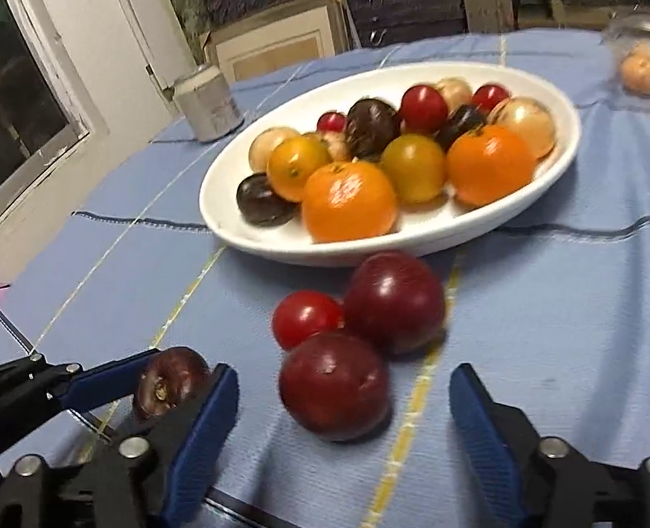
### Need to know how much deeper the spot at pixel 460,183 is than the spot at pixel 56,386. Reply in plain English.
The depth of the spot at pixel 460,183 exceeds that of the spot at pixel 56,386 by 41 millimetres.

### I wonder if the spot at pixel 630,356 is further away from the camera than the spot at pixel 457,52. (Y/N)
N.

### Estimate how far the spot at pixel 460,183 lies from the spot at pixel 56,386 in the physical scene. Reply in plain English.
The Euclidean distance from the spot at pixel 56,386 to the spot at pixel 460,183 measures 214 millimetres.

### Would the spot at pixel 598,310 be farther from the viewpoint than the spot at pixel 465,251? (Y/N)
N.

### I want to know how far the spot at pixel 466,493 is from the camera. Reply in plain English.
As far as I can tell, the spot at pixel 466,493 is 109 millimetres from the camera.

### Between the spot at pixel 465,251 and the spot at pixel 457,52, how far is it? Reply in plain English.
The spot at pixel 457,52 and the spot at pixel 465,251 are 360 millimetres apart.

